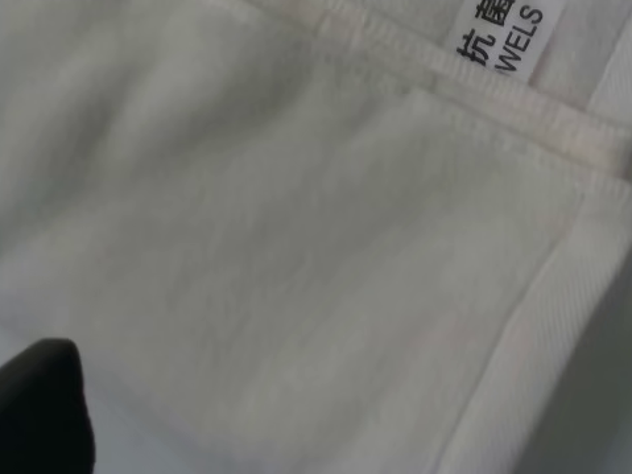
left or right: which way does the small white label go to reach the towel at 247,210?
Answer: left
Determine whether a 10 in forward translation of the gripper leaves the fingertips short of the point level with the towel at 247,210. Write 1 for yes and 0 for no.
Answer: 0
